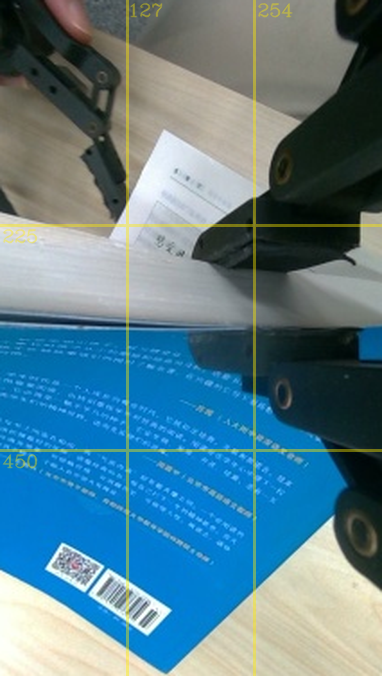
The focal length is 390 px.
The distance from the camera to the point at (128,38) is 96.0 cm.
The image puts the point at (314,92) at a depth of 31.7 cm.
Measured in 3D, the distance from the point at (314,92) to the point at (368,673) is 41.1 cm.
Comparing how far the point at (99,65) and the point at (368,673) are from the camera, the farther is the point at (368,673).
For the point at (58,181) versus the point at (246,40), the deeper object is the point at (246,40).
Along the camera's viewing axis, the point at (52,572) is 25.1 cm out.
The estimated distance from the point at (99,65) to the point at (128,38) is 98.2 cm.
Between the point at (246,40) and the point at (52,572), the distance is 41.8 cm.
